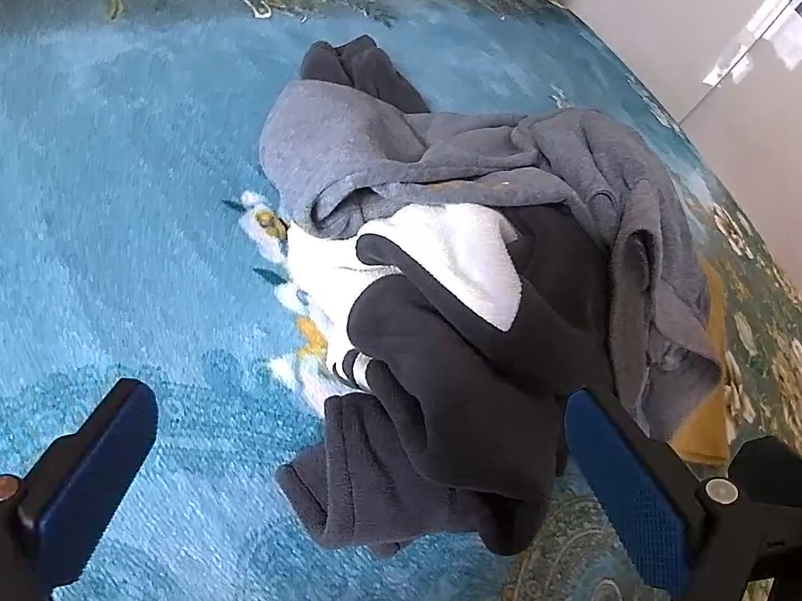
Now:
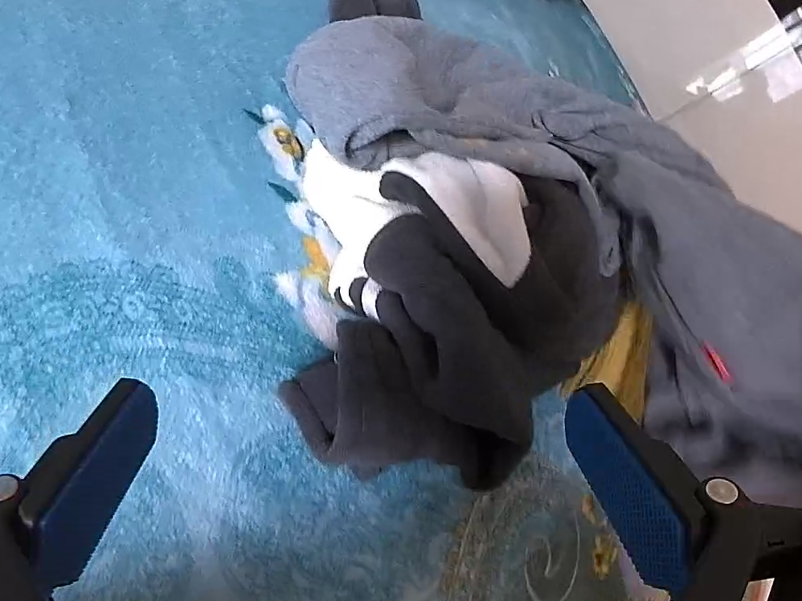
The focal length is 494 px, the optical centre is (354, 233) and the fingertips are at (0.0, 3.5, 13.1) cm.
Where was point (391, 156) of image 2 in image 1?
[367, 218]
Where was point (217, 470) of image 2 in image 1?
[223, 560]
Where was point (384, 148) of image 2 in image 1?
[357, 211]
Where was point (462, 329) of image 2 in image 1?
[449, 387]
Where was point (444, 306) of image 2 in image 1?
[429, 365]
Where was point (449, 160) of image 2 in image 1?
[424, 210]
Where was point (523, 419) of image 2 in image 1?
[536, 473]
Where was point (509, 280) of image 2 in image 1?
[503, 323]
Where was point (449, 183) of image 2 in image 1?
[424, 234]
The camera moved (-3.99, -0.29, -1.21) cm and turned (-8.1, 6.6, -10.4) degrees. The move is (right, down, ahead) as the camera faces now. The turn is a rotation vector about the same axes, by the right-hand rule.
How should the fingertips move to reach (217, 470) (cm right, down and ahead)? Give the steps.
Match in image 1: (223, 560)
Lens distortion: too large to triangulate
Depth ~ 19.7 cm
Right of the camera ~ -6.1 cm
Down from the camera ~ 10.6 cm
Offset = (right, down, depth) - fingertips = (-6.1, 10.6, 19.7) - (0.0, 3.5, 13.1) = (-6.1, 7.1, 6.6) cm
Would the fingertips close on that exact spot? no
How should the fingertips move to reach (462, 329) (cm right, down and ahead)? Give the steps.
Match in image 1: (449, 387)
Lens distortion: small
Corrected for the turn = (449, 387) rotated by (8.1, -6.6, 10.4) degrees = (367, 321)
Disparity in x = 367 - 462 = -95 px
Pixels from centre = 367 - 354 = 13 px
Depth = (focal length * move right - pixels from centre * move ahead) / disparity = (494 * (-3.99) - 13 * (-1.21)) / (-95) = (-1971.06 - (-15.73)) / (-95) = -1955.33 / (-95) = 20.6 cm
Right of the camera ~ 4.6 cm
Down from the camera ~ 4.1 cm
Offset = (right, down, depth) - fingertips = (4.6, 4.1, 20.6) - (0.0, 3.5, 13.1) = (4.6, 0.6, 7.5) cm
Would the fingertips close on that exact spot? no
